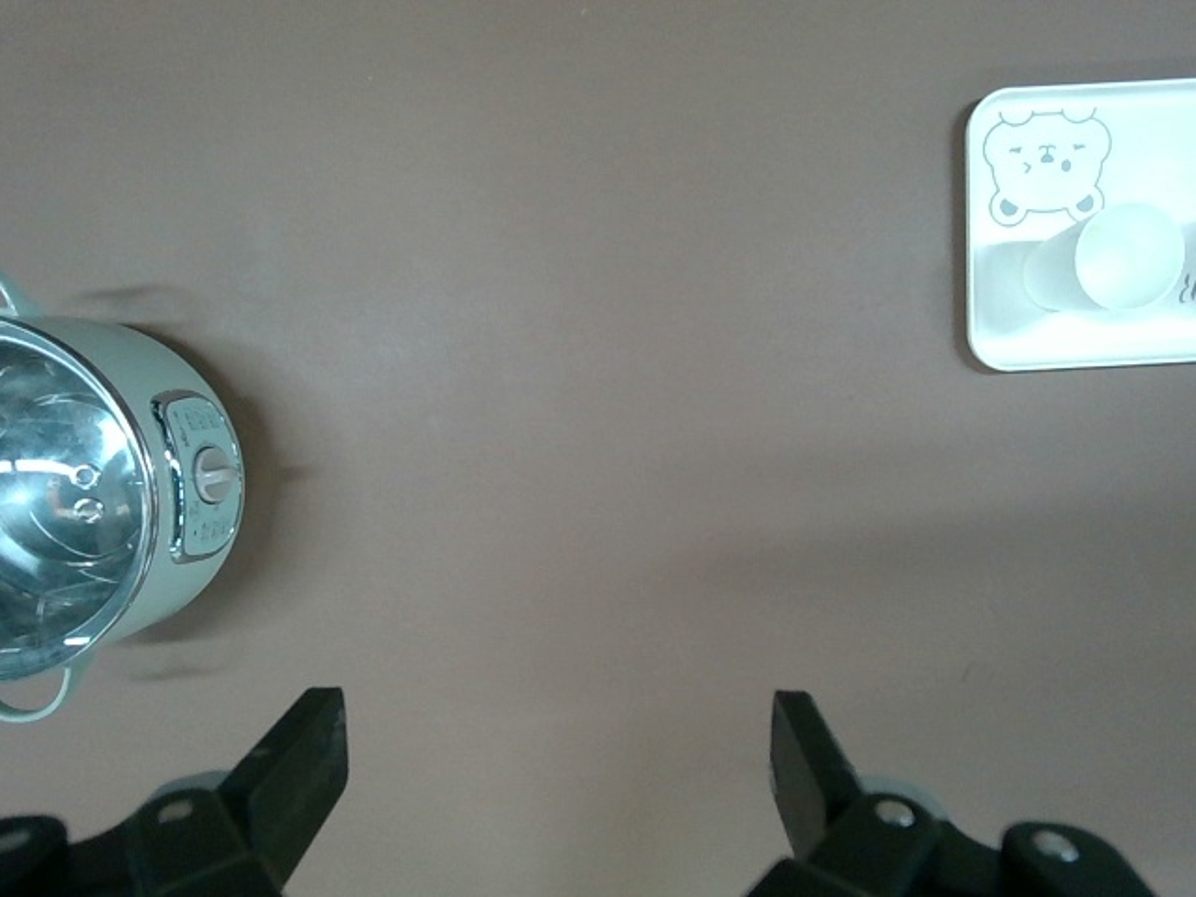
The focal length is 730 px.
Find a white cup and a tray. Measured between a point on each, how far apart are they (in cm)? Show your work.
White cup: at (1118, 260), depth ≈ 50.6 cm
Tray: at (1066, 154), depth ≈ 57.6 cm
Gap across the image ≈ 10.5 cm
Depth gap = 57.6 − 50.6 = 7.0 cm
Straight-line distance = √(gap across the image² + depth gap²) = √(10.5² + 7.0²) = 12.6 cm
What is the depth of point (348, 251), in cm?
58.0
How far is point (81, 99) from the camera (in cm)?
56.7
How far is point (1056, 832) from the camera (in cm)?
9.9
